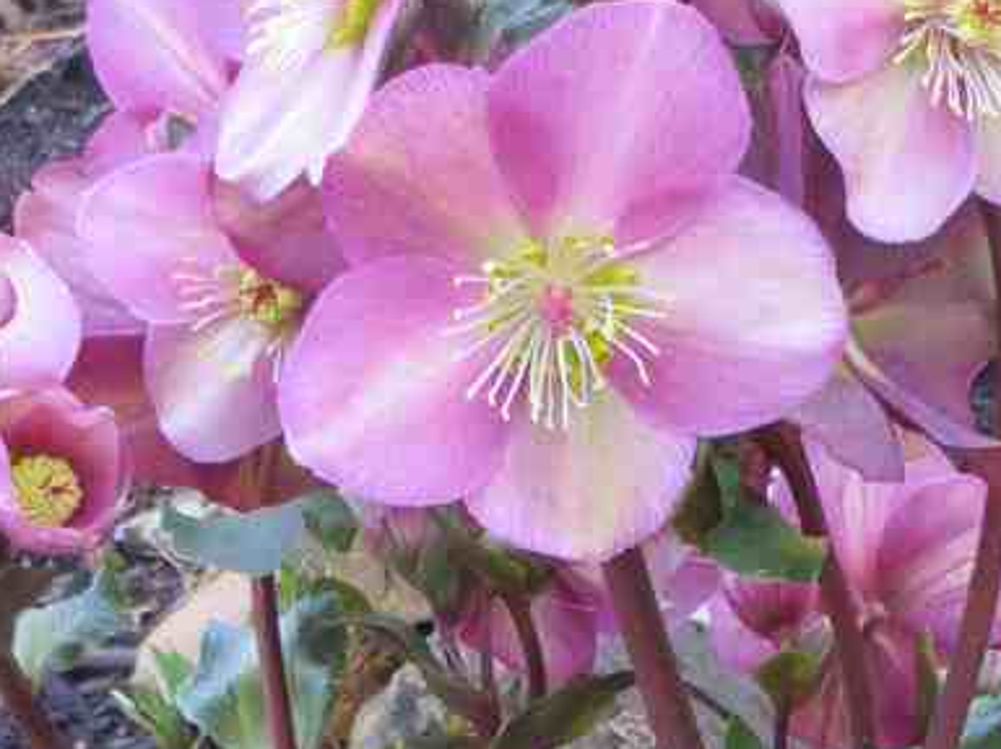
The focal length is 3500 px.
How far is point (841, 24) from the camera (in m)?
0.474
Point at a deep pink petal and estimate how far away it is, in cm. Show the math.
Pixel: (617, 118)
Endpoints: (500, 170), (734, 66)
Size in pixels = √((734 - 500)² + (170 - 66)²) = 256 px
Actual size ≈ 3.4 cm
Depth = focal length × actual size / size in pixels = 3500 × 3.4 / 256 = 46.5 cm
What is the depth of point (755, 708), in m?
0.597
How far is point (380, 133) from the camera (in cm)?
46.1
